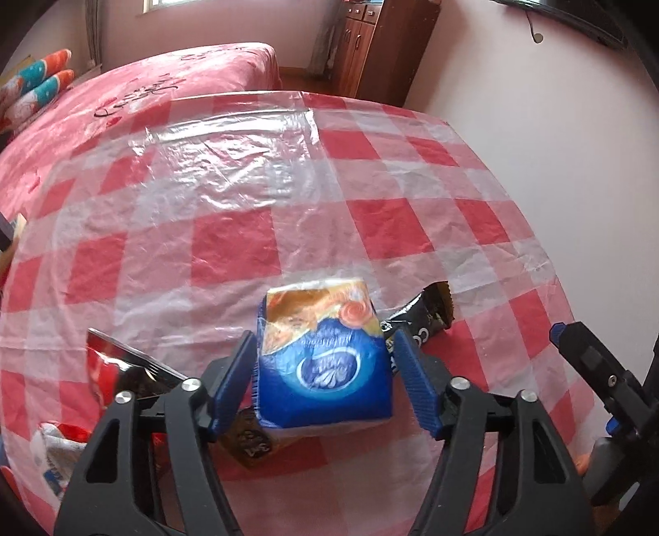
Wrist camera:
Operator: ok so the black coffee sachet at (424, 322) and the red-and-white checked tablecloth at (231, 247), which one is further away from the camera in this shot
Robot: the red-and-white checked tablecloth
Operator: Quick one: depth of the dark yellow wrapper at (251, 445)?
Robot: 89 mm
Operator: is the point at (419, 159) nearer to camera compared to the point at (354, 186)
True or false?
Robot: false
